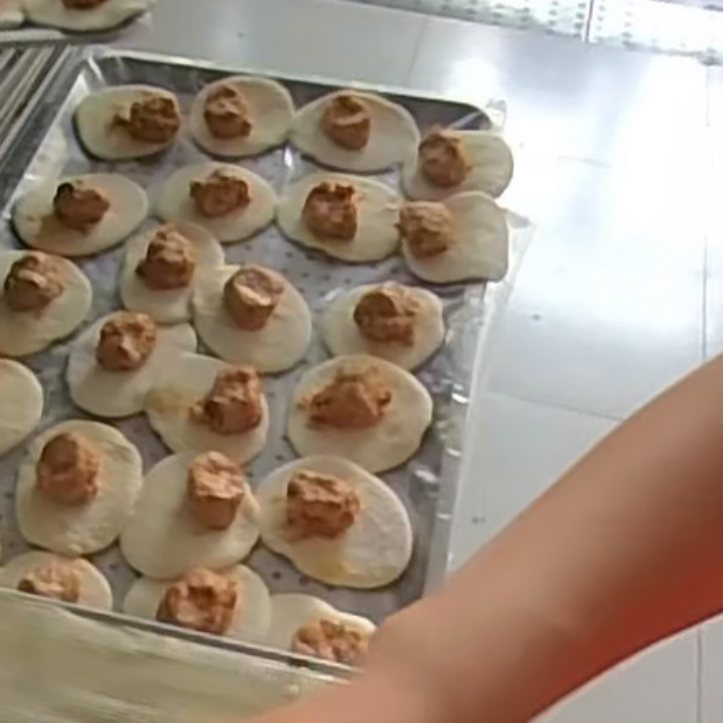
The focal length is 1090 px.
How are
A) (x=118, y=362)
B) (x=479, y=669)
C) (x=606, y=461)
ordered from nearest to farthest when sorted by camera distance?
(x=479, y=669) → (x=606, y=461) → (x=118, y=362)

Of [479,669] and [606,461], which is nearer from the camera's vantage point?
[479,669]

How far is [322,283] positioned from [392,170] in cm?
13.6

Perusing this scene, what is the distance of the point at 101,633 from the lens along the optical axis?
53.1 cm

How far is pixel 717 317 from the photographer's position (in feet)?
6.308

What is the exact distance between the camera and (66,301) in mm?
779

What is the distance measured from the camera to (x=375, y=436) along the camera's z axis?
73.8 cm

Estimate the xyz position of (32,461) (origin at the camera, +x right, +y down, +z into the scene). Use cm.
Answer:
(-21.9, 6.6, 70.4)

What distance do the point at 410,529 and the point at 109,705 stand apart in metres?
0.243

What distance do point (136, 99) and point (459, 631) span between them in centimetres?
69.2

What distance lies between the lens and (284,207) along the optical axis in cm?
86.2

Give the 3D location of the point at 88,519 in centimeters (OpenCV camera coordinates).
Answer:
(-17.4, 10.0, 67.7)

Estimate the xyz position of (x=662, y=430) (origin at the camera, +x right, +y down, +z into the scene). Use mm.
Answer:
(94, 21, 355)

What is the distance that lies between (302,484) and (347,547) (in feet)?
0.157

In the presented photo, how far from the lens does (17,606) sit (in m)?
0.536

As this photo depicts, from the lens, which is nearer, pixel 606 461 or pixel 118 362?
pixel 606 461

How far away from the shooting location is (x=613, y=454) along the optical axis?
14.05 inches

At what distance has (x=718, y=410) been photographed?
1.154 ft

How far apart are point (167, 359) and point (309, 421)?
11.1cm

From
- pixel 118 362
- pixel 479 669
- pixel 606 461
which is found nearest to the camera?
pixel 479 669

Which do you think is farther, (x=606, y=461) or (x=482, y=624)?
(x=606, y=461)

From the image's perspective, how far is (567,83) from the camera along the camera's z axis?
2148 mm

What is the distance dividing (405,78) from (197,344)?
1761 millimetres
